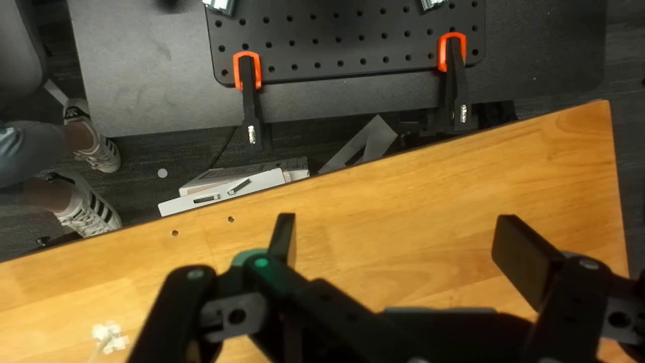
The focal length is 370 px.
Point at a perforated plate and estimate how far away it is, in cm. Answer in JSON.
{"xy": [319, 39], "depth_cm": 41.6}
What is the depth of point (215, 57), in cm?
41.2
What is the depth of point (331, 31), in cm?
41.6
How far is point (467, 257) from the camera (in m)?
0.565
